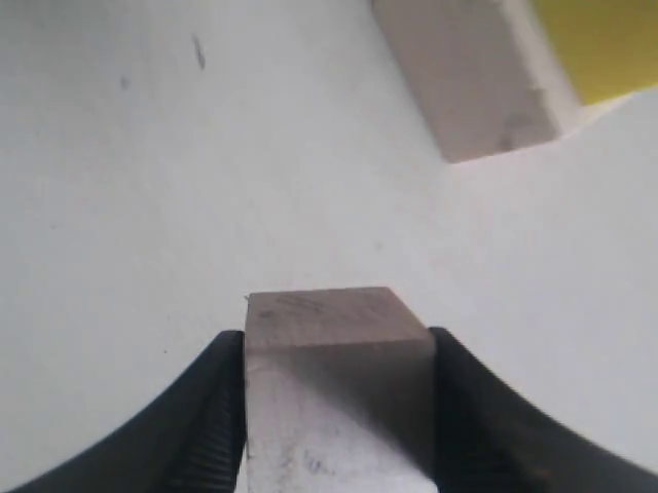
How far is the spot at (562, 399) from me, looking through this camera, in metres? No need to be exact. Somewhere near 0.26 m.
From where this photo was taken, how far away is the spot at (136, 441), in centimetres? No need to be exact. Looks like 7 cm.
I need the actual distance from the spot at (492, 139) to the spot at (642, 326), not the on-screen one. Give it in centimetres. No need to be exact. Estimated: 15 cm.
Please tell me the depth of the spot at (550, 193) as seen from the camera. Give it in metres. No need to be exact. Looks like 0.25 m.
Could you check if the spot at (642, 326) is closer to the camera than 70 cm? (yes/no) Yes
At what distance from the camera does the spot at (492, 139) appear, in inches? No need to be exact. Approximately 8 in.
